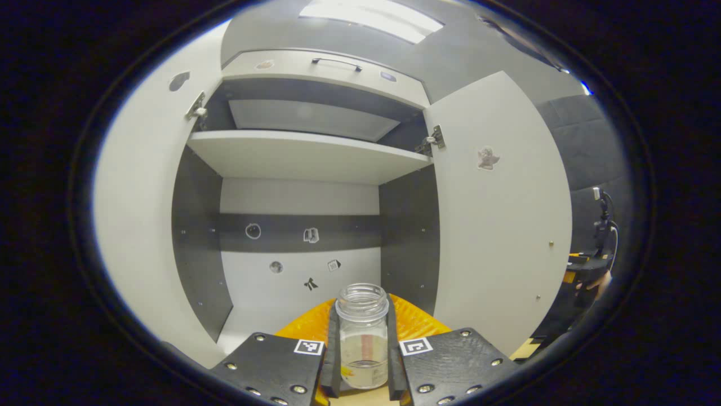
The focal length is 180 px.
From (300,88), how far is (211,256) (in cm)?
49.4

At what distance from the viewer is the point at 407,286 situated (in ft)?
1.46

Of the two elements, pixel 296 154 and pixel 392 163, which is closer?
pixel 296 154

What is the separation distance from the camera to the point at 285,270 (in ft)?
1.49

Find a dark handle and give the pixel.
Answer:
[337, 62]

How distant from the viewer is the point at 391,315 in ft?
0.30

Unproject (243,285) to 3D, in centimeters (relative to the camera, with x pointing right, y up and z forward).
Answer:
(-33.3, -25.8, 39.0)

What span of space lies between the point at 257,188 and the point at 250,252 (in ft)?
0.68

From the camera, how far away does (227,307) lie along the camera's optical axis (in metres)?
0.31

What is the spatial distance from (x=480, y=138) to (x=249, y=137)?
0.41 m

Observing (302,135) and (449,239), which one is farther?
(449,239)

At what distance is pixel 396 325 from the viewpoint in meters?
0.08

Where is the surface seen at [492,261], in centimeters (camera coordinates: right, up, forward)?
(22.9, -11.0, 23.4)

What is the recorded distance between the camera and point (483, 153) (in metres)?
0.26

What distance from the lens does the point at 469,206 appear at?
29.5cm

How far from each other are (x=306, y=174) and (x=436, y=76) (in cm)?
50.9

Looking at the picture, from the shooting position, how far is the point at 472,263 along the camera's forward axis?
0.892 feet

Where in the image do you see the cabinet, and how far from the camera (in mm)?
[304,155], 342 mm

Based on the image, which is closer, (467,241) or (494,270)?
(494,270)
